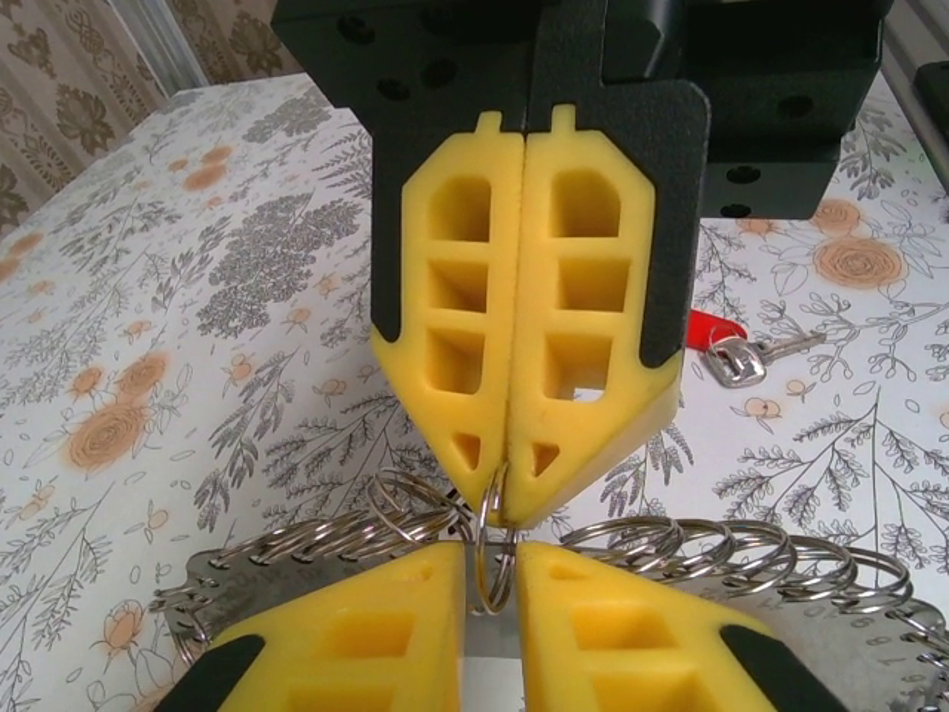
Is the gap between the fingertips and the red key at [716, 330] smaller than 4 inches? nope
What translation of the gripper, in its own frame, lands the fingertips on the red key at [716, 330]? right 4.2 inches / down 1.3 inches / forward 7.0 inches
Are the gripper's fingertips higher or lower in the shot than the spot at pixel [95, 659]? higher
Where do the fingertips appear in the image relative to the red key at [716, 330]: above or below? below
